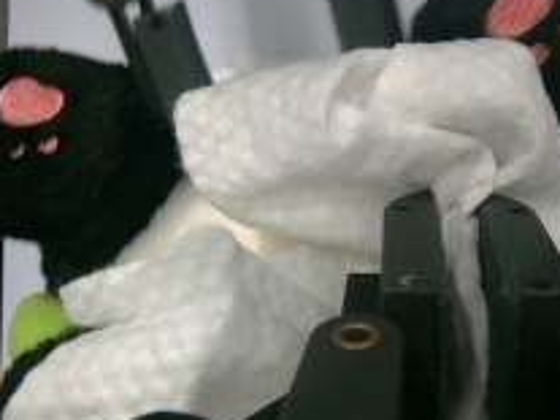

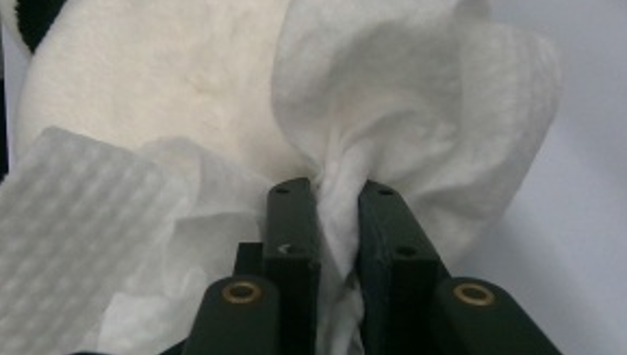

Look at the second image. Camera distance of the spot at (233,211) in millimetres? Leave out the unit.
96
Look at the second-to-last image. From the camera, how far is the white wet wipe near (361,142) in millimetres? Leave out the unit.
85
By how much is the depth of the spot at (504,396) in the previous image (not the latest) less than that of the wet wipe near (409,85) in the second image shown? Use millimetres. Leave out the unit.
25
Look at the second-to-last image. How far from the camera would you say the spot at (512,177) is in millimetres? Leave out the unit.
89
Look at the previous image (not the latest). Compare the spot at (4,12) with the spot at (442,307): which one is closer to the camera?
spot at (442,307)
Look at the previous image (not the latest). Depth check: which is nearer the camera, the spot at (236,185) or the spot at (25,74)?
spot at (236,185)
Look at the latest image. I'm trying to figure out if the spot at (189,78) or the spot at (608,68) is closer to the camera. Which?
spot at (189,78)
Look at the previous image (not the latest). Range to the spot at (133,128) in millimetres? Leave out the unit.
134
